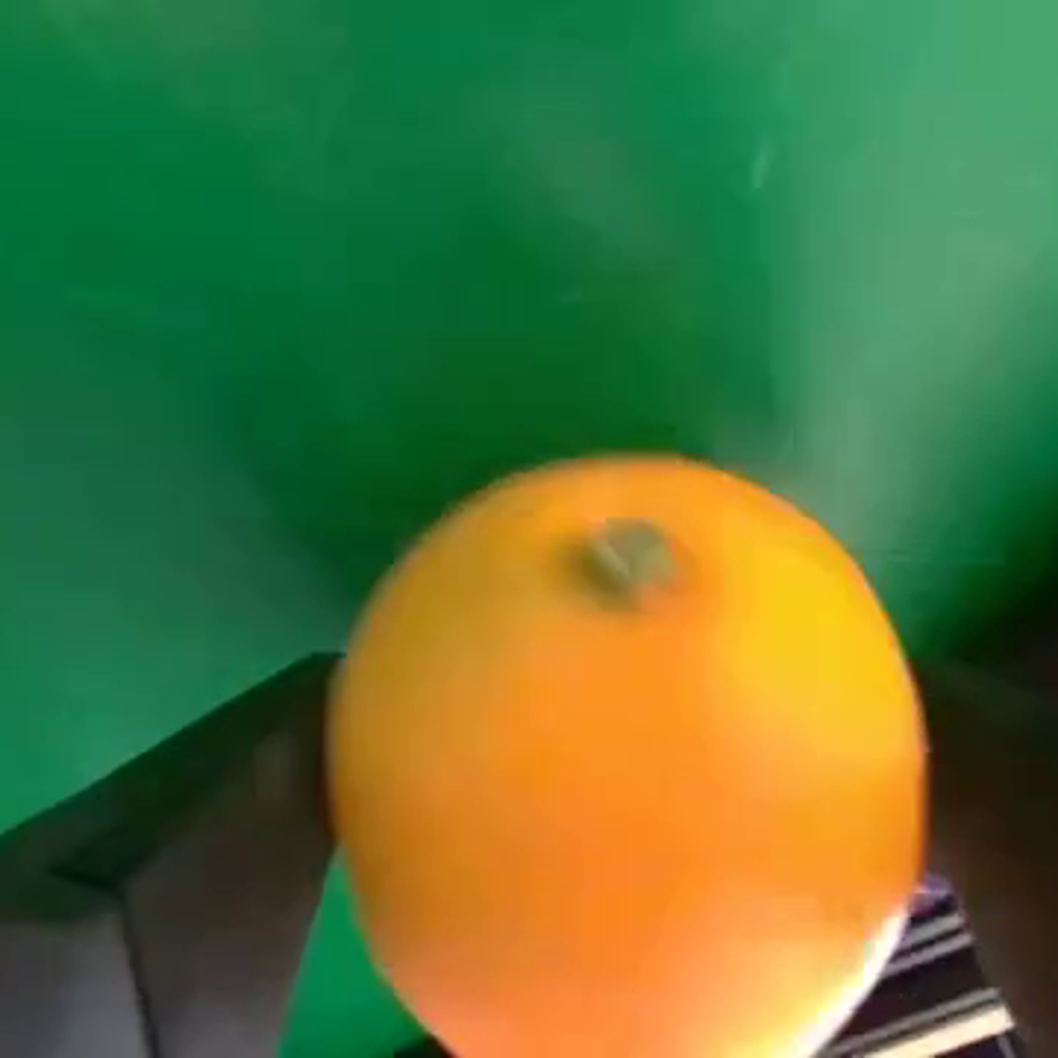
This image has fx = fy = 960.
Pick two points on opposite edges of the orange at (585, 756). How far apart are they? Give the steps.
Physical size ≈ 5.4 cm
Endpoints: (330, 756), (927, 756)
Size in the image = 927 − 330 = 597 px
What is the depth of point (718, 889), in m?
0.075
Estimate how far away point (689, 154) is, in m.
0.086
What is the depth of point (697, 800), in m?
0.075
